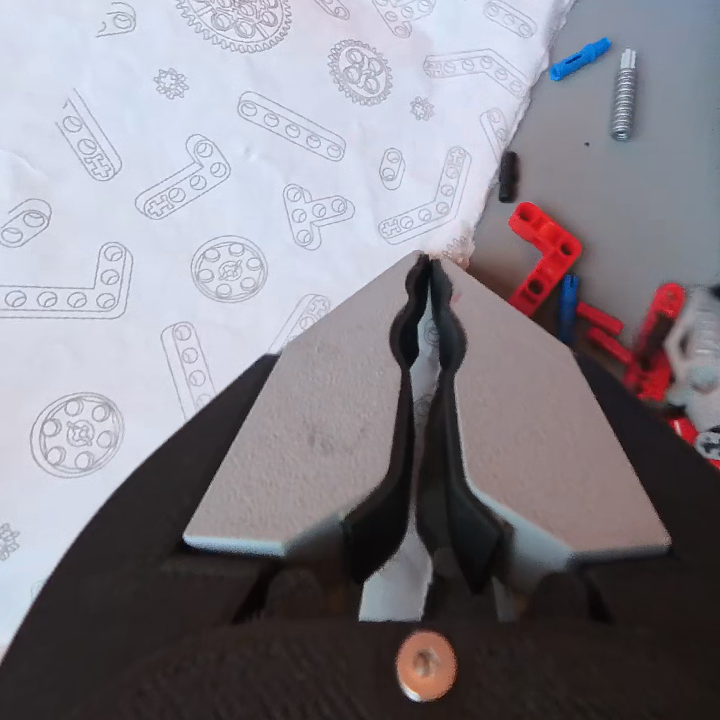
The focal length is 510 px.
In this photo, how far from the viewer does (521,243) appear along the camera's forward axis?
0.496ft

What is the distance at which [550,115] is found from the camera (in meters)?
0.16

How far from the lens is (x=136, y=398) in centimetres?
14.0

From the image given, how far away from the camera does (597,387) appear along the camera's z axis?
0.276 feet

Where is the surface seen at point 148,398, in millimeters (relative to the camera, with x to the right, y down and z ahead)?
(-51, 8, 140)

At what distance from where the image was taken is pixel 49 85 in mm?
146

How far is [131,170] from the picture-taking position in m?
0.14

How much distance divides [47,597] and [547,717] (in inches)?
2.22

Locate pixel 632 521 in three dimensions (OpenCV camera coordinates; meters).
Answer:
(0.036, 0.021, 0.065)

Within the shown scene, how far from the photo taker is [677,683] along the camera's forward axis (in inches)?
1.90

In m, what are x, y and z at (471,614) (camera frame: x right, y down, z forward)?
(0.031, 0.065, 0.138)

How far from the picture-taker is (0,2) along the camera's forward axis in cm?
14.8

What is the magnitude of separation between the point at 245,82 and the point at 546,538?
0.14m

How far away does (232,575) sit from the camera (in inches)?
2.65
